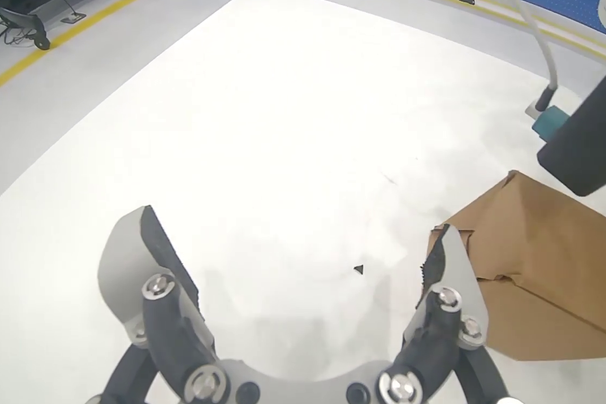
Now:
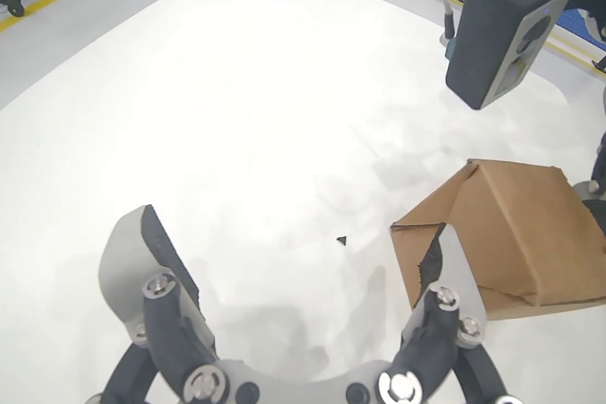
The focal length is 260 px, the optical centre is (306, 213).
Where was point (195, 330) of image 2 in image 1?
on the gripper
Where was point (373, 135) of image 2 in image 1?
[392, 155]
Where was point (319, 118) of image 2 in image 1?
[339, 142]
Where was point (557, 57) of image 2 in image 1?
[569, 50]
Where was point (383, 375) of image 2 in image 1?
on the gripper
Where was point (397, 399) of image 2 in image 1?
on the gripper
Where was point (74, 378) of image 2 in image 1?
hidden
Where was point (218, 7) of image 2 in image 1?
[237, 41]
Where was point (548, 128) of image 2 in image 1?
hidden
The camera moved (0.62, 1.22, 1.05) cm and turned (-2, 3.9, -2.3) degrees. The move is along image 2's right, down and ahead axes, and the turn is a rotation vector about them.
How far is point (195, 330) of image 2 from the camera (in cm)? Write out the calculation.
In image 1: it moves with the camera, so can't triangulate
Depth ≈ 7.0 cm
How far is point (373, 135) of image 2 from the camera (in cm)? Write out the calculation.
In image 1: (392, 155)
Lens distortion: small
Corrected for the turn = (392, 155) rotated by (2, -3.9, 2.3) degrees = (376, 150)
Shift in y = 150 − 135 = 15 px
Pixels from centre = 150 − 213 = -63 px
Depth = (focal length × move down − pixels from centre × move ahead) ÷ shift = (260 × 1.22 − (-63) × 1.05) ÷ 15 = (317.2 − (-66.15)) ÷ 15 = 383.35 ÷ 15 = 25.6 cm
